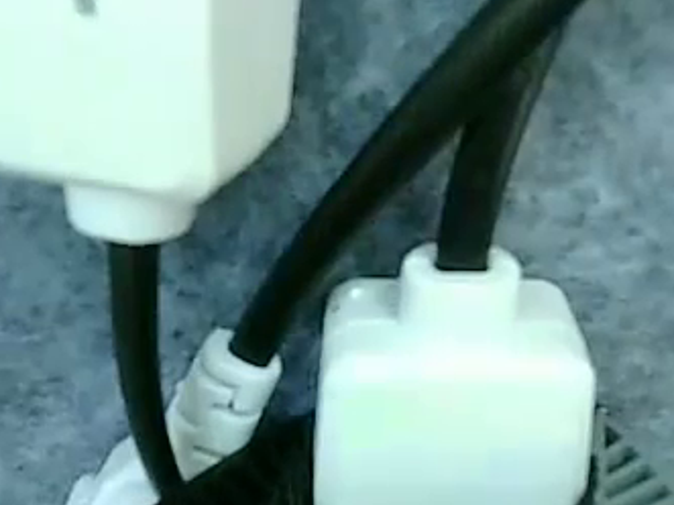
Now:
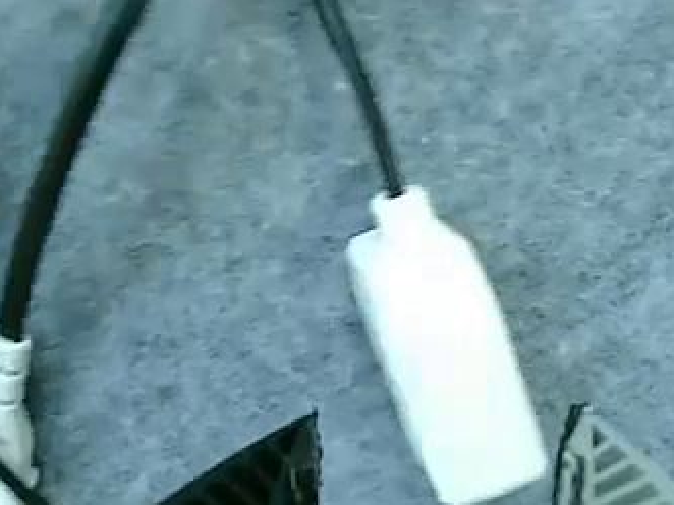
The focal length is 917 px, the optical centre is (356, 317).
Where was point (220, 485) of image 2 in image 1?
on the gripper
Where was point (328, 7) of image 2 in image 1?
out of view
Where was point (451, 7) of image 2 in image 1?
out of view
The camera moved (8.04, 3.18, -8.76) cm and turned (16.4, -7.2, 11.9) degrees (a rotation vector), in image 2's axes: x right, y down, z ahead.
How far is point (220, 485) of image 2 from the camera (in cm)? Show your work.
Same point in image 1: it moves with the camera, so can't triangulate
Depth by eye ~ 11.3 cm
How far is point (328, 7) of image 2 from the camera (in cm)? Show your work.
Same point in image 1: out of view, so can't triangulate
Depth by eye ~ 16.2 cm
